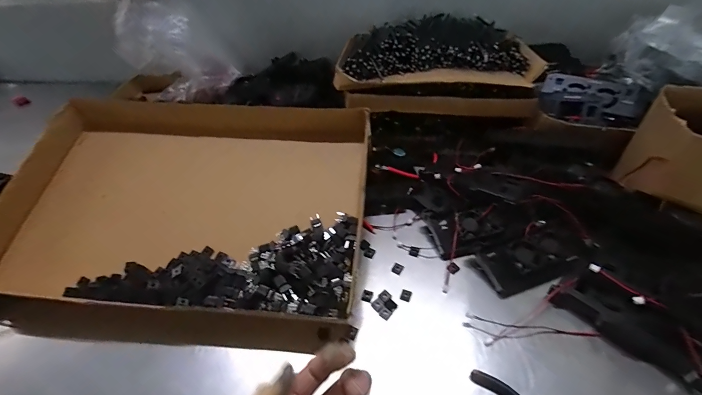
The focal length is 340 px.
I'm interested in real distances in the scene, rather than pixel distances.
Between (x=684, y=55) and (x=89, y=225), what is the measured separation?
96.0 centimetres

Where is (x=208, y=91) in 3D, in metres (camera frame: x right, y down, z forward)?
(-0.311, -0.231, 0.744)

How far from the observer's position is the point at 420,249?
489 mm

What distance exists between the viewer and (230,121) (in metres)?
0.594

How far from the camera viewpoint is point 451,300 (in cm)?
43.1

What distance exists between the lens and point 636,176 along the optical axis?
47.4 cm

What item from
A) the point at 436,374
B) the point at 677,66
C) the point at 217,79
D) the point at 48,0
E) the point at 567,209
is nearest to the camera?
the point at 436,374

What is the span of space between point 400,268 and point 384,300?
0.053 meters

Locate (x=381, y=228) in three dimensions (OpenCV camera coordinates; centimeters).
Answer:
(4.6, 4.7, 51.4)

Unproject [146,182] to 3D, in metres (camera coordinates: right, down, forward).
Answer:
(-0.353, -0.026, 0.591)

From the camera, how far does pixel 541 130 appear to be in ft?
1.822

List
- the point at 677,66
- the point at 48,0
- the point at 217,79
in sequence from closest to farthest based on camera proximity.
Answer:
the point at 677,66, the point at 217,79, the point at 48,0

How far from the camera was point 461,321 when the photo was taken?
41.5cm

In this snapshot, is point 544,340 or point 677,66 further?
point 677,66

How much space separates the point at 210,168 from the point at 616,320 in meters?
0.661

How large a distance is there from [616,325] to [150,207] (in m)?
0.700

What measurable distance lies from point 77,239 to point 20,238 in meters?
0.066

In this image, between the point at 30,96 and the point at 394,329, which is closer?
the point at 394,329

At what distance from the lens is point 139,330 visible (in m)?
0.445

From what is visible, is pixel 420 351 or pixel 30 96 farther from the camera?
pixel 30 96

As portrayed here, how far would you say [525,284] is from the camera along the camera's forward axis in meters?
0.431

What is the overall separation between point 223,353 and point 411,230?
0.297m

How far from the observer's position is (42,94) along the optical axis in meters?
1.112
